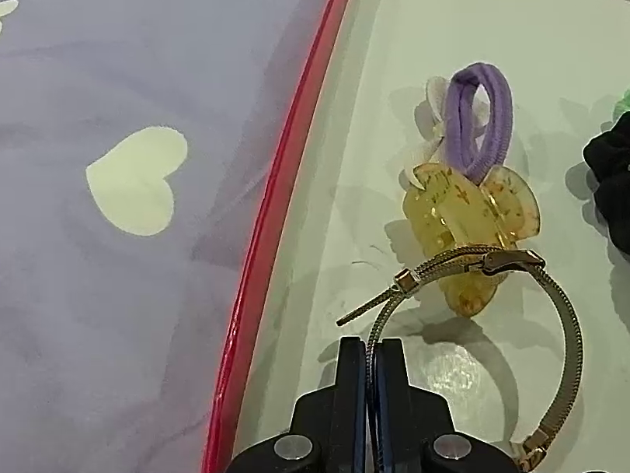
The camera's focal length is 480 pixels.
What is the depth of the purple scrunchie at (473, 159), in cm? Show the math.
Physical size ~ 2.3 cm
Edges: (443, 123), (512, 123)
Apparent size = 512 - 443 = 69 px
Distance from the camera = focal length * physical size / apparent size = 480 * 2.3 / 69 = 16.0 cm
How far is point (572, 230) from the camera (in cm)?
15.8
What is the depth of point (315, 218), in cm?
15.3
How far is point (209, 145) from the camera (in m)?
0.154
